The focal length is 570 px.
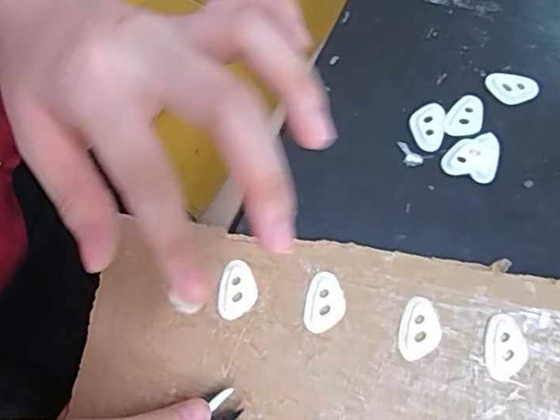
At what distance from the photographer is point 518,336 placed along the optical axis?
0.243 metres

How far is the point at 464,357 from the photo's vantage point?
0.798ft

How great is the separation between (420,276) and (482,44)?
0.137 meters

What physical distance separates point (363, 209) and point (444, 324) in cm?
6.5

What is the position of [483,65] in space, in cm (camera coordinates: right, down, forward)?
(10.6, -7.6, 30.6)

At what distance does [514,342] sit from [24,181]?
1.108 ft

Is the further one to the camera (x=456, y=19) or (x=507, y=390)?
(x=456, y=19)

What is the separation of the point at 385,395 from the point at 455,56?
0.177 m

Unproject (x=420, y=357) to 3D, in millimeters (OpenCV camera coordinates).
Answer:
(59, 62, 245)

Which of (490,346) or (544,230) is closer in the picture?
(490,346)

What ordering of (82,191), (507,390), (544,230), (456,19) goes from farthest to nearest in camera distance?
(456,19), (544,230), (507,390), (82,191)

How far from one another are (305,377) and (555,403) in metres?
0.100

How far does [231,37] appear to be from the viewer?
0.597 feet

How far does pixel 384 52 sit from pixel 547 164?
100mm

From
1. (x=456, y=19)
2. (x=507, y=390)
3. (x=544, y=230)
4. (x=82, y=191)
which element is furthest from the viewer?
(x=456, y=19)

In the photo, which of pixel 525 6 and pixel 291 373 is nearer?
pixel 291 373

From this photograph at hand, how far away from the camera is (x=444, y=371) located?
0.798 feet

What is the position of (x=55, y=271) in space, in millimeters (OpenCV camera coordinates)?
(-158, 43, 397)

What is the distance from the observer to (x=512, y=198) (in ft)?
0.932

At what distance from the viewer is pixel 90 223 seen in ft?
0.629

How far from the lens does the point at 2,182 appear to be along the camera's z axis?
1.280ft

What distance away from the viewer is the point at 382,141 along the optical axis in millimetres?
292

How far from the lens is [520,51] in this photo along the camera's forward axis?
31.1cm
